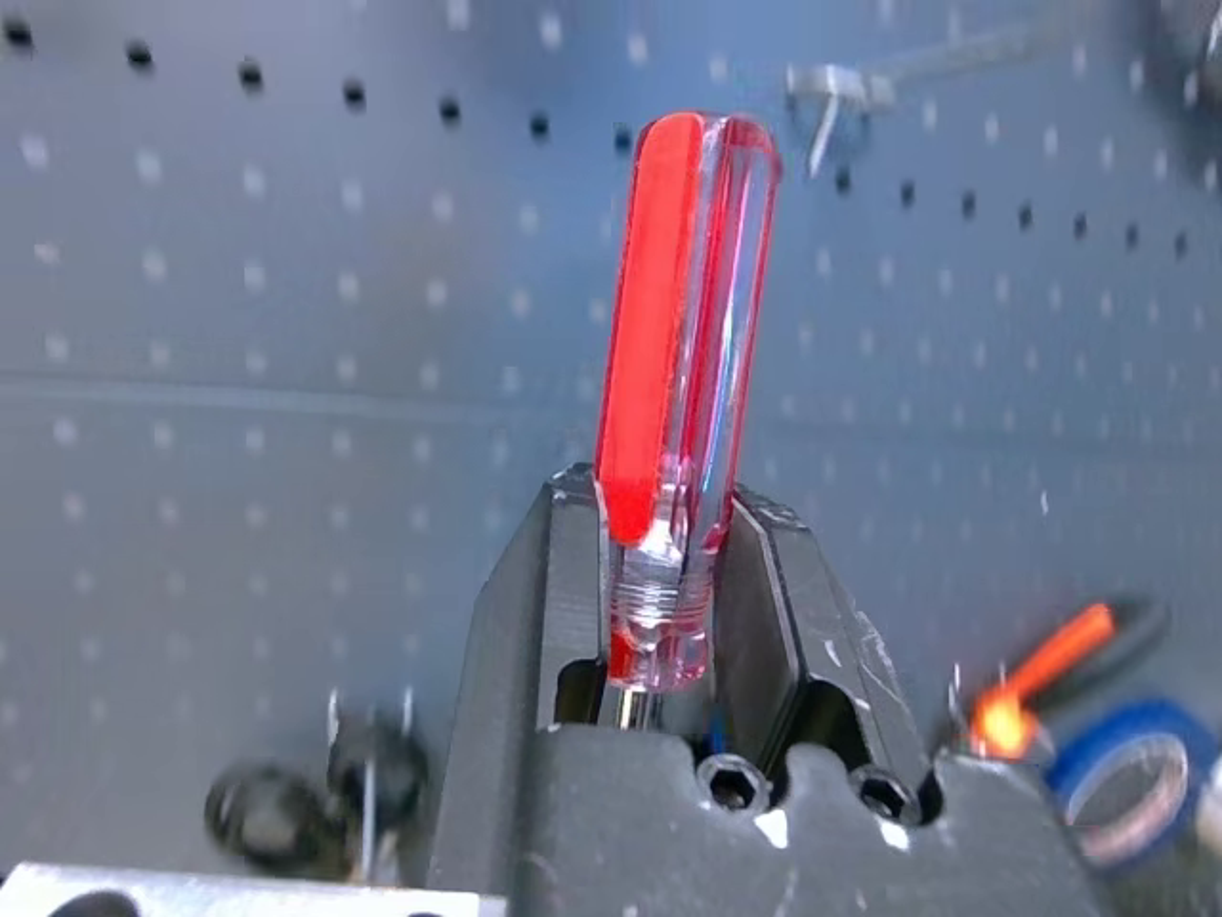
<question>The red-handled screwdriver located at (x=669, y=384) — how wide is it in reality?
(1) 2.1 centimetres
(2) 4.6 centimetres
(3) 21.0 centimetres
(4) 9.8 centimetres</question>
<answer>1</answer>
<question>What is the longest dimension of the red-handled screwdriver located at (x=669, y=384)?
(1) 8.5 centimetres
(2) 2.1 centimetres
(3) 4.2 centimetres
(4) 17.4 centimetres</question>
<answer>1</answer>
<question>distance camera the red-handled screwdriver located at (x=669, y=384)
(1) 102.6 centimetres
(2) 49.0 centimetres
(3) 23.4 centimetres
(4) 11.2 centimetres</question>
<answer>4</answer>
